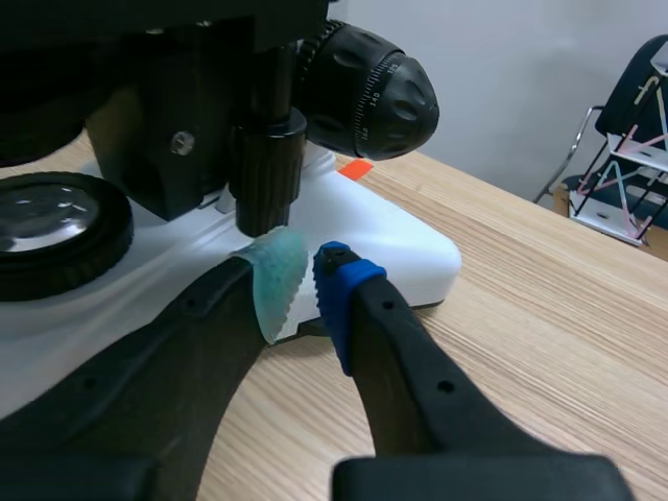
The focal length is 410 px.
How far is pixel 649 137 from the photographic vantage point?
775mm

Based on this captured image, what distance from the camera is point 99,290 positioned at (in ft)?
0.49

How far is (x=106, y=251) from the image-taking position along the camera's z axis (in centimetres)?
15.0

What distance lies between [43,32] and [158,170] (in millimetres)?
89

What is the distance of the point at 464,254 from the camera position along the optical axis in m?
0.31

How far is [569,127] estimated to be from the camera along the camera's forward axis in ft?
3.33

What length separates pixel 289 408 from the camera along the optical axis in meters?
0.20

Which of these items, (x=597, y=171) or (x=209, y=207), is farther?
(x=597, y=171)

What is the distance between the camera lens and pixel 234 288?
3.72 inches

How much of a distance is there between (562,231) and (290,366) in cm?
26.3

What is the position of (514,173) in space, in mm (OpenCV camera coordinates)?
(497, -214, 1167)

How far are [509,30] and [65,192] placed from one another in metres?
1.07

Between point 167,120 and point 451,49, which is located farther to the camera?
point 451,49

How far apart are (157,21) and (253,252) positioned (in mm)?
57

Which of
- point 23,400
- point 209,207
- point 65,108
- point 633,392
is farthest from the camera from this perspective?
point 633,392

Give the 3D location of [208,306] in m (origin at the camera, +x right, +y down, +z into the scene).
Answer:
(-0.028, 0.012, 0.086)

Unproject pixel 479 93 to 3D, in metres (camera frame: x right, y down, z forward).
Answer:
(0.369, -0.412, 1.078)

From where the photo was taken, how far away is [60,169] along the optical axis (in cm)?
30.7

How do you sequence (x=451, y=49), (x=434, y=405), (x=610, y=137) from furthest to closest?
(x=451, y=49) > (x=610, y=137) > (x=434, y=405)

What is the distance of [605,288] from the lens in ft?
0.99

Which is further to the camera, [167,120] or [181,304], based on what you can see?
[167,120]

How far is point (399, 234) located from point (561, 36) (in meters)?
0.96
